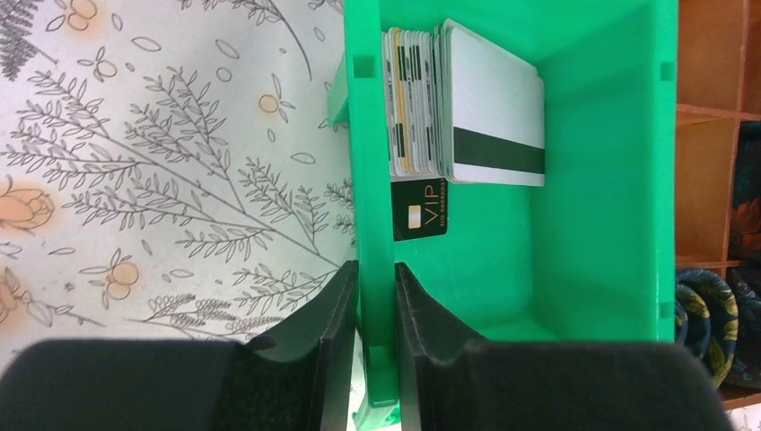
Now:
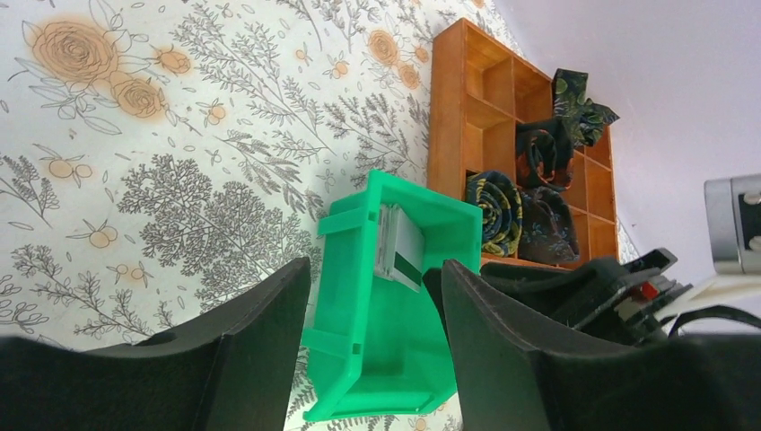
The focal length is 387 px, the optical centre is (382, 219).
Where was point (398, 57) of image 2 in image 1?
hidden
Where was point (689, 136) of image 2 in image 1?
out of view
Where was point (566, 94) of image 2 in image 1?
out of view
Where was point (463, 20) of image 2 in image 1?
out of view
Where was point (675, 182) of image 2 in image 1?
out of view
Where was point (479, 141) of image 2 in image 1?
hidden
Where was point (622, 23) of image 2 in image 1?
out of view
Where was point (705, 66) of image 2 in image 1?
out of view
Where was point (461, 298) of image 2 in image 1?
on the gripper
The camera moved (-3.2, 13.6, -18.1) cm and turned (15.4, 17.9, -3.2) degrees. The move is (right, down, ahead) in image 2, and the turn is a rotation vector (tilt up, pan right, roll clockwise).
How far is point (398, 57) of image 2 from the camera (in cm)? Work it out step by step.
Match in image 1: hidden, so can't triangulate
Depth ≈ 41.5 cm
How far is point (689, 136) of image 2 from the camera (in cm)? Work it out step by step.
Match in image 1: out of view, so can't triangulate
Depth ≈ 55.4 cm
